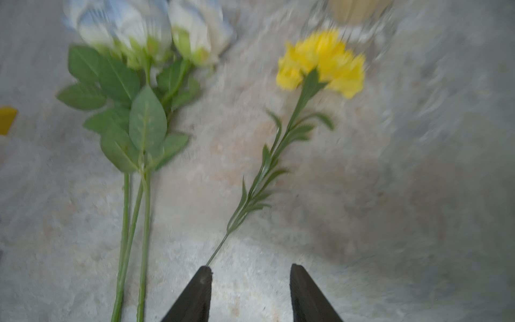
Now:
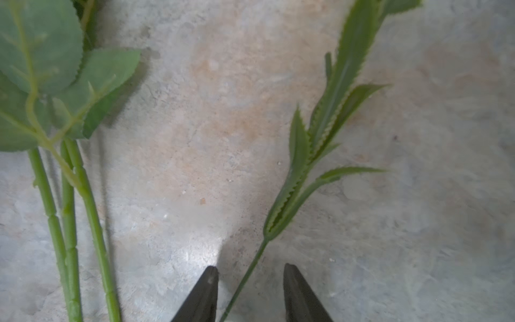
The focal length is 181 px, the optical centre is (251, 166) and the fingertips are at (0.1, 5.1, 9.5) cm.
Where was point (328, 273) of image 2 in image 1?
[259, 260]
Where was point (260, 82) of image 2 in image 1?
[240, 159]
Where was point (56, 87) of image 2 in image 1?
[150, 149]
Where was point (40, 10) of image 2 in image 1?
[154, 120]
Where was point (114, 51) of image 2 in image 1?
[177, 135]
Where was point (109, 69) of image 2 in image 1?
[173, 142]
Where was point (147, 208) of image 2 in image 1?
[174, 210]
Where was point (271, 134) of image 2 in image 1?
[241, 184]
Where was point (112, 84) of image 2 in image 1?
[173, 149]
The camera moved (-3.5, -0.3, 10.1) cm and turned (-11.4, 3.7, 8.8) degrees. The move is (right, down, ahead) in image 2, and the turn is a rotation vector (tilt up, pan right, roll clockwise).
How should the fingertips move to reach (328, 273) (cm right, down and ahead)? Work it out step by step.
Same point in image 1: (259, 260)
Lens distortion: small
Corrected for the turn = (259, 260) rotated by (11.4, -3.7, -8.8) degrees = (258, 217)
Disparity in x = 258 - 328 = -70 px
Pixels from centre = 258 - 251 = 7 px
Depth = (focal length * move right - pixels from centre * move ahead) / disparity = (181 * (-3.5) - 7 * 10.1) / (-70) = (-633.5 - 70.7) / (-70) = -704.2 / (-70) = 10.1 cm
Right of the camera: about 4.3 cm
Down from the camera: about 5.5 cm
Offset = (right, down, depth) - fingertips = (4.3, 5.5, 10.1) - (0.1, 5.1, 9.5) = (4.2, 0.4, 0.6) cm
Is that point where the fingertips would close? maybe
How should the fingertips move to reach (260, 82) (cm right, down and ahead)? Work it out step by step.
Same point in image 1: (240, 159)
Lens distortion: small, but non-square pixels can throw off triangulation
Depth: about 9.7 cm
Right of the camera: about 0.5 cm
Down from the camera: about -4.2 cm
Offset = (right, down, depth) - fingertips = (0.5, -4.2, 9.7) - (0.1, 5.1, 9.5) = (0.4, -9.3, 0.2) cm
Is that point where the fingertips would close? no
